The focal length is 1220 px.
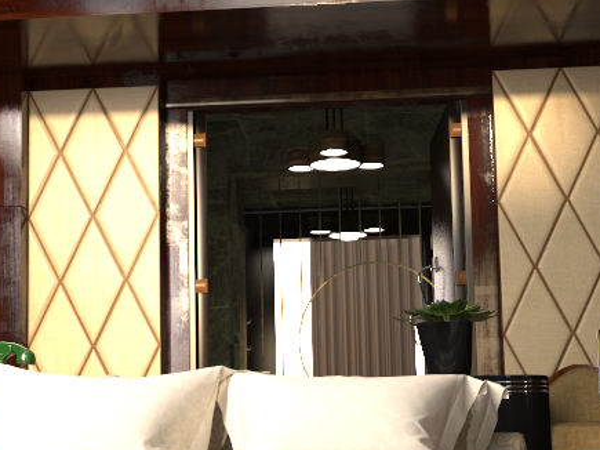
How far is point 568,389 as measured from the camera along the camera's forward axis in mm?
5060

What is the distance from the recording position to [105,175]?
5.52 m

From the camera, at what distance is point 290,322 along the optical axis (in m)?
7.27

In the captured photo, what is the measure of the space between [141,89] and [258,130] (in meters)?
1.48

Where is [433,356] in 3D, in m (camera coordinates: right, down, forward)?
(0.35, 0.34, 3.15)

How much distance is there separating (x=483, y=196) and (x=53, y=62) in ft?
6.55

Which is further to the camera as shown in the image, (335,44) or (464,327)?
(335,44)

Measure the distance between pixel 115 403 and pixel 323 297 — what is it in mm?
4918

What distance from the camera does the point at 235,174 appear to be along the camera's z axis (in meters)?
7.25

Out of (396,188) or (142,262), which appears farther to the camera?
(396,188)

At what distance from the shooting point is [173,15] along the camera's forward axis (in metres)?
4.89

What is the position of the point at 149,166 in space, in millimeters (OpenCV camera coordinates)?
(-675, -261, 5515)

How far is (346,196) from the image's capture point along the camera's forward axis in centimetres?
738

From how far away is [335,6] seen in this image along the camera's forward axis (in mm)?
4834

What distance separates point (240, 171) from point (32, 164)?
1.89 m

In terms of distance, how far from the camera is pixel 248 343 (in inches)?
286

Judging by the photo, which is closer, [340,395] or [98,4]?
[340,395]

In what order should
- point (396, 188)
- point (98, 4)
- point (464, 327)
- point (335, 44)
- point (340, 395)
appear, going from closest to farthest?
point (340, 395) → point (464, 327) → point (98, 4) → point (335, 44) → point (396, 188)

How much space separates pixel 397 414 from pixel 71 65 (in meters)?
3.53

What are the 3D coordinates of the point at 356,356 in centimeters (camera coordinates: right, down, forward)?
(33, 78, 720)

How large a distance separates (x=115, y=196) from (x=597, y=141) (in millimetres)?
2146

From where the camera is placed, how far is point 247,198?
7425 mm

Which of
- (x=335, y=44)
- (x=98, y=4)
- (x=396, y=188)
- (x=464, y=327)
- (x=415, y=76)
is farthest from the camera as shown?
(x=396, y=188)
